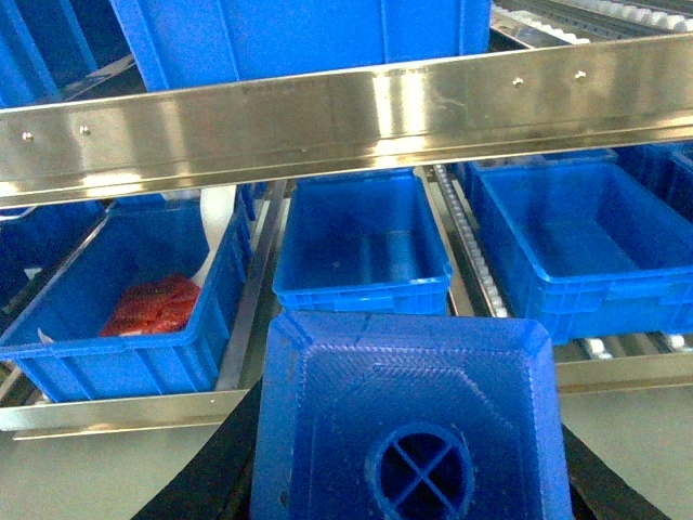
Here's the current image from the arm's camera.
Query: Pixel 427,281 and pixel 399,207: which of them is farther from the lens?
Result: pixel 399,207
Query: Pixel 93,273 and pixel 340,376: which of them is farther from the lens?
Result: pixel 93,273
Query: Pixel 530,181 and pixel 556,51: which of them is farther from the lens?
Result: pixel 530,181
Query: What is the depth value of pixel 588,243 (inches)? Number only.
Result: 42.6
